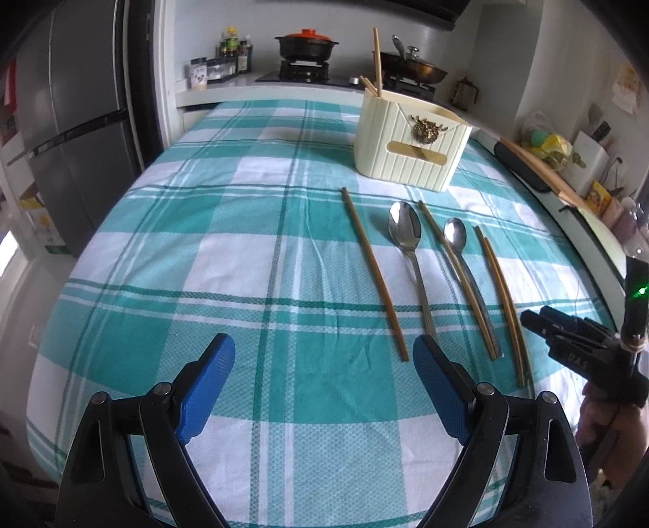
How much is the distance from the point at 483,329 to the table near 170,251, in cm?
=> 32.2 centimetres
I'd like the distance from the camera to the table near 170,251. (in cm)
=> 22.2 centimetres
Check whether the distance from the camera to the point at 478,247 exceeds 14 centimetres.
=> yes
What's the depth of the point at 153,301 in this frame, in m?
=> 0.184 metres
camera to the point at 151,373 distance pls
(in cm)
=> 14.4 centimetres
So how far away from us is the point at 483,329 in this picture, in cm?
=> 20.2 centimetres
